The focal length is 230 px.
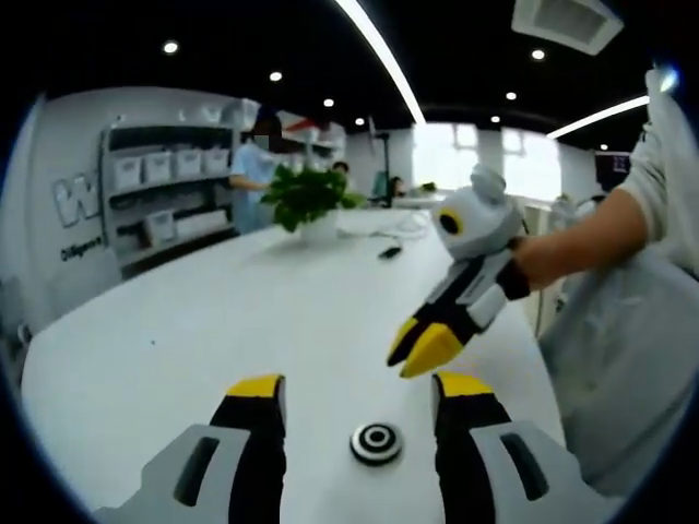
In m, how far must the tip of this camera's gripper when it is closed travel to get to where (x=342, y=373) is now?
0.154

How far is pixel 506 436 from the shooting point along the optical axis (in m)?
0.047

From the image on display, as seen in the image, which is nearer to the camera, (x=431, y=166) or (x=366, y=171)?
(x=431, y=166)

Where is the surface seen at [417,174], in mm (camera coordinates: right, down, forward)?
(1410, -2114, 4809)

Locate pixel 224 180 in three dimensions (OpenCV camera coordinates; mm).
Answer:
(-1555, -1040, 2318)

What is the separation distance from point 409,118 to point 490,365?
566.7 centimetres

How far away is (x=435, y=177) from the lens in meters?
4.673

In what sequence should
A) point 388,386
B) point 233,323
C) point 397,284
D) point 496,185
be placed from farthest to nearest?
point 397,284 > point 233,323 > point 388,386 > point 496,185

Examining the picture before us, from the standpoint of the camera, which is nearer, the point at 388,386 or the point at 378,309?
the point at 388,386

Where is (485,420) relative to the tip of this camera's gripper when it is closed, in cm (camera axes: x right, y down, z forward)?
(4.1, -0.6, -5.8)

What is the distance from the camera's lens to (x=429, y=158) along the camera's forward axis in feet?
15.106

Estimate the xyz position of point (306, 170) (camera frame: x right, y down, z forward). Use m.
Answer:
(-0.167, -0.333, 0.736)

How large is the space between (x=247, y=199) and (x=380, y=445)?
168.6 cm

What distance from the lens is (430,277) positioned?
508mm

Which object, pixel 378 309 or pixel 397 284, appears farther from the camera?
pixel 397 284

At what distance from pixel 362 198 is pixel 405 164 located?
186.38 inches

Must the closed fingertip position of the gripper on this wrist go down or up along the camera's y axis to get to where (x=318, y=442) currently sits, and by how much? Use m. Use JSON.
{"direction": "down", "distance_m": 0.099}

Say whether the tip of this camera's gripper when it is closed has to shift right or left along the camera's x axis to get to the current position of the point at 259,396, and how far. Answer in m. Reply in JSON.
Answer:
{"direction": "left", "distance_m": 0.043}

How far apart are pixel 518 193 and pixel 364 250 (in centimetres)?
511.1

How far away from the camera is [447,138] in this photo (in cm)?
432.3

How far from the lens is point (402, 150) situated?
15.696 ft

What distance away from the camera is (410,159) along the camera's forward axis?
15.702 feet

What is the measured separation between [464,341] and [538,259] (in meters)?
0.111

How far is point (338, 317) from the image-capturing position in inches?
14.83

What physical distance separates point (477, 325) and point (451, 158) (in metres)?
5.329

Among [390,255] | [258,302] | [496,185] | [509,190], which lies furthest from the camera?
[509,190]

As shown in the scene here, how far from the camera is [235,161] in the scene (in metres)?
1.360
